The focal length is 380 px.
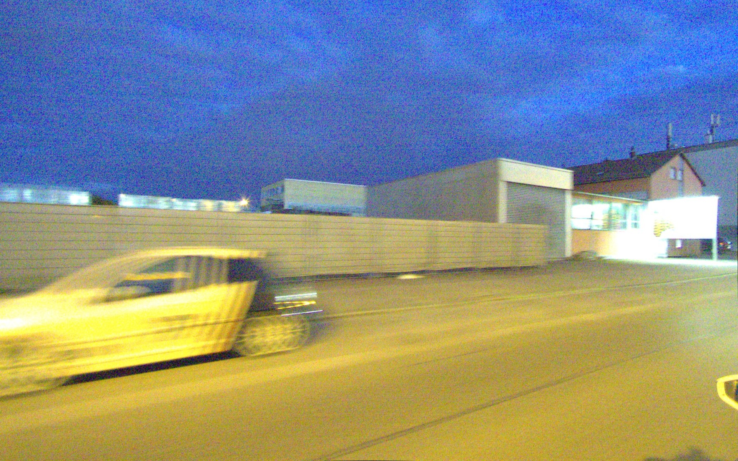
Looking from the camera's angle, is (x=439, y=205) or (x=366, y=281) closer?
(x=366, y=281)

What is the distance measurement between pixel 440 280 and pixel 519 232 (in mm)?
6301

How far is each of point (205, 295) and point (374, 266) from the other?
9092 mm

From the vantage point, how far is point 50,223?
28.6 ft

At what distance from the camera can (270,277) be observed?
4.98m

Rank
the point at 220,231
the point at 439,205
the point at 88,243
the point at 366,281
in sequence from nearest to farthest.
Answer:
the point at 88,243 → the point at 220,231 → the point at 366,281 → the point at 439,205

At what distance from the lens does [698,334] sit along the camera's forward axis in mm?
6099

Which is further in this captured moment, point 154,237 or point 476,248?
point 476,248

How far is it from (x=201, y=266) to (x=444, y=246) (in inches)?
453

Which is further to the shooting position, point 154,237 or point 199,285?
point 154,237

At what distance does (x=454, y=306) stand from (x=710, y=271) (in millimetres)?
18691

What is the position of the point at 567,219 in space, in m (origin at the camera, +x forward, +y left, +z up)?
(24.47, -12.63, 0.85)

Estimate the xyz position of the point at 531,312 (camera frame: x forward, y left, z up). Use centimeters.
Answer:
(813, -342, -162)

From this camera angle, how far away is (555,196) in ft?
78.7

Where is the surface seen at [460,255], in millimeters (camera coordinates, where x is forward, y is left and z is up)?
(15555, -3641, -883)

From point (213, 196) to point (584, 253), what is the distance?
145 feet

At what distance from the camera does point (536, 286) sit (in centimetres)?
1227

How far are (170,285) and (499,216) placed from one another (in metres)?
19.0

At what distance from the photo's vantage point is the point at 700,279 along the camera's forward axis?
632 inches

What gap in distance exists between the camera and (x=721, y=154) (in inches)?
1862

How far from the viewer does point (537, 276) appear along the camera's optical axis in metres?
14.7

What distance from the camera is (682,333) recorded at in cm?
620

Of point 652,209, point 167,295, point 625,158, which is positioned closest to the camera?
point 167,295
